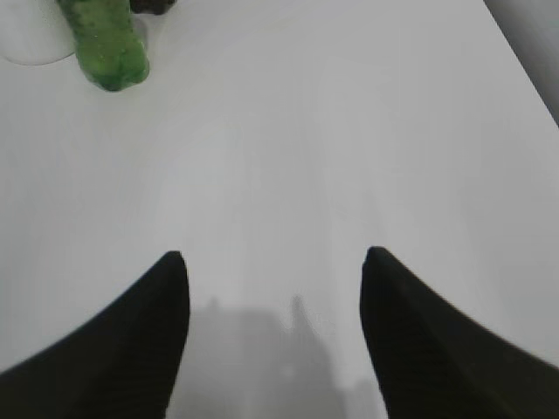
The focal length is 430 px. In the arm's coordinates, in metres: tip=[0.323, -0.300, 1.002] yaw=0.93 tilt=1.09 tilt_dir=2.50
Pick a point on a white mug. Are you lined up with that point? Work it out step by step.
White mug: pixel (36, 34)
Where the gripper would land if lowered vertically: (276, 413)
Offset right in the image ≈ -0.219 m
Offset up in the image ≈ 0.315 m
Image right, in the arm's axes = (cos(yaw), sin(yaw)) = (cos(0.93), sin(0.93)) = (0.598, 0.802)
Image up, in the arm's axes = (-sin(yaw), cos(yaw)) = (-0.802, 0.598)
Move = offset right × image right + offset up × image up = -0.219 × (0.598, 0.802) + 0.315 × (-0.802, 0.598) = (-0.384, 0.013) m
Goal = tip + move = (0.323, -0.300) + (-0.384, 0.013) = (-0.061, -0.287) m
Distance to move = √((-0.384)² + 0.013²) = 0.384 m
Lined up (within 0.02 m)? 0.384 ≥ 0.02, so no
